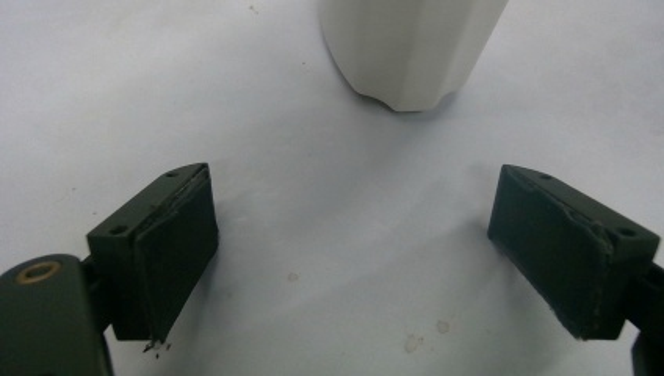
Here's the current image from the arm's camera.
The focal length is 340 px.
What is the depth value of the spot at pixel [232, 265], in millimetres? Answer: about 99 mm
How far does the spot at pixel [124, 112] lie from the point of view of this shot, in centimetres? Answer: about 12.1 cm
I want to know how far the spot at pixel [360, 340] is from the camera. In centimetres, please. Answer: about 9.1 cm
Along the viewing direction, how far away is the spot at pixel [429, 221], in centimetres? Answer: about 10.5 cm
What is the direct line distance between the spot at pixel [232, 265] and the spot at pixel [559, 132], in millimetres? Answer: about 120 mm
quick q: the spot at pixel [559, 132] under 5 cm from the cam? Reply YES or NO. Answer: NO
